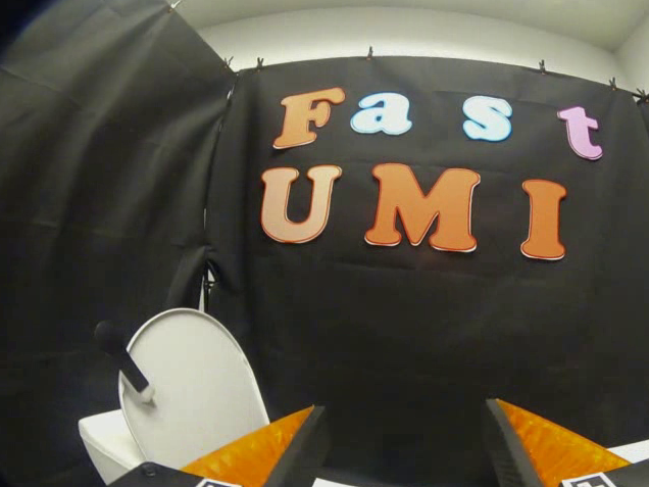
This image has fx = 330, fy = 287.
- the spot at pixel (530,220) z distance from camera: 1.00 m
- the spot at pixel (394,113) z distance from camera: 1.25 m
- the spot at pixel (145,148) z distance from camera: 1.14 m
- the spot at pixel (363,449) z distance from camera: 1.06 m
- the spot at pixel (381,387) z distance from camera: 1.07 m
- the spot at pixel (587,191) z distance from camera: 0.94 m
